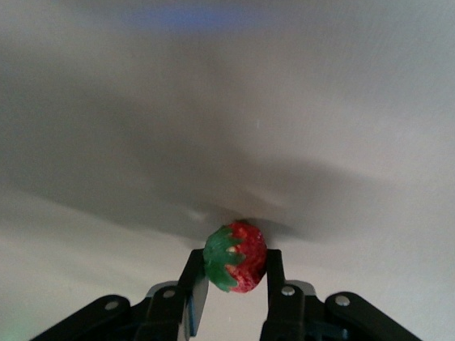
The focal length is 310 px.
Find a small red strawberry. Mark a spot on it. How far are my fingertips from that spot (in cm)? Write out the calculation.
Where the fingertips would meet: pixel (236, 266), depth ≈ 16.4 cm
Small red strawberry: pixel (236, 249), depth ≈ 14.6 cm
Forward = object depth − fingertip depth = 14.6 − 16.4 = -1.8 cm
Right of the fingertips ≈ 0.1 cm
Down from the fingertips ≈ -1.4 cm
Straight-line distance = √(forward² + right² + down²) = √((-1.8)² + 0.1² + (-1.4)²) = 2.3 cm
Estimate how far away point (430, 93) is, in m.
0.111
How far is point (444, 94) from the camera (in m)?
0.111
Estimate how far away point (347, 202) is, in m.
0.145
